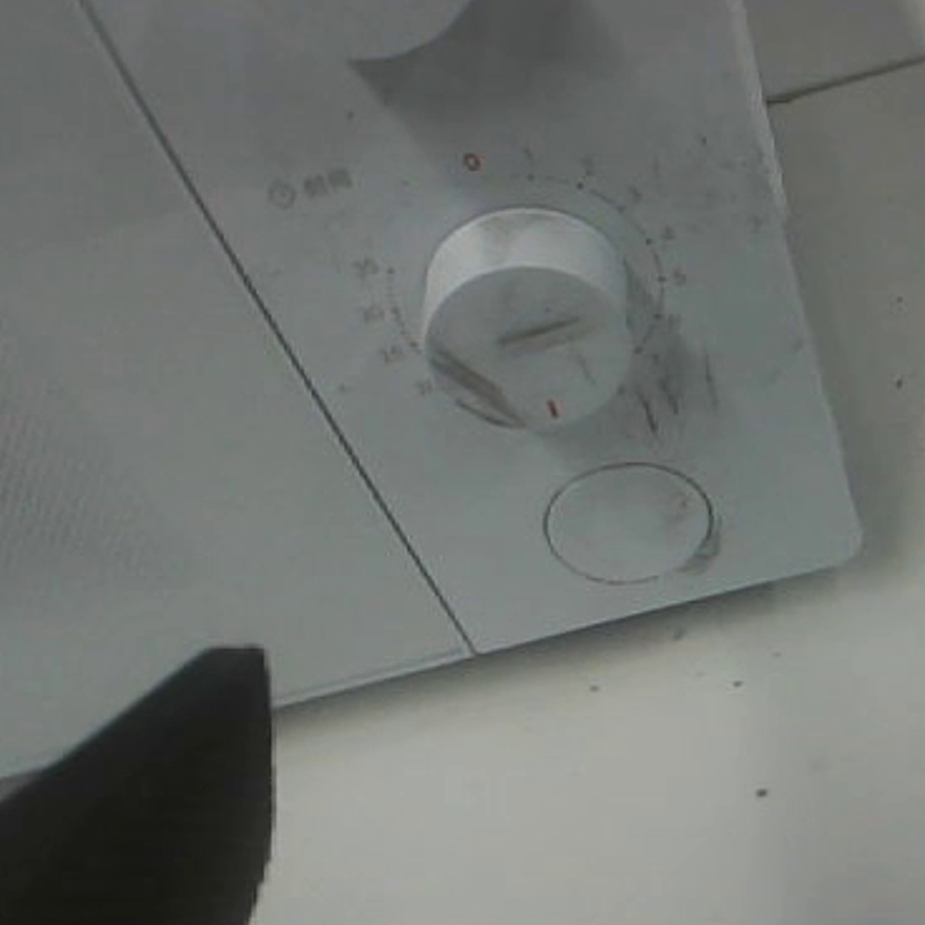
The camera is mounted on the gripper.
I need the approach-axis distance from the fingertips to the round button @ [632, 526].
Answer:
Along the tool axis, the round button @ [632, 526] sits beyond the tool tip by 14 centimetres.
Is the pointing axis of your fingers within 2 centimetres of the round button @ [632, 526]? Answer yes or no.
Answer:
No.
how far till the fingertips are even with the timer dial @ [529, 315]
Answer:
Along the tool axis, the timer dial @ [529, 315] sits beyond the tool tip by 10 centimetres.
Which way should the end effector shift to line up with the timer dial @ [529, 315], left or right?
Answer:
In the photo, the timer dial @ [529, 315] is found to the left of the gripper.
